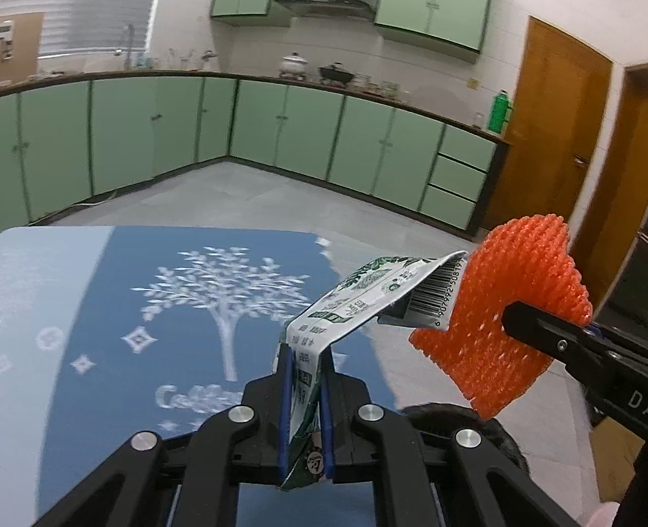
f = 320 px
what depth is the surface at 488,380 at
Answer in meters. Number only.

0.15

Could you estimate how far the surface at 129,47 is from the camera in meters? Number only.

1.52

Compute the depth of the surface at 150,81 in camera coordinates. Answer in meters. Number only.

1.46

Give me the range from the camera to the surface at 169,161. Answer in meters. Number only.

1.92

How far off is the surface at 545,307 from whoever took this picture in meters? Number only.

0.13

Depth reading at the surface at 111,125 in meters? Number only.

1.35

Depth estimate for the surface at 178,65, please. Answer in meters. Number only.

2.08

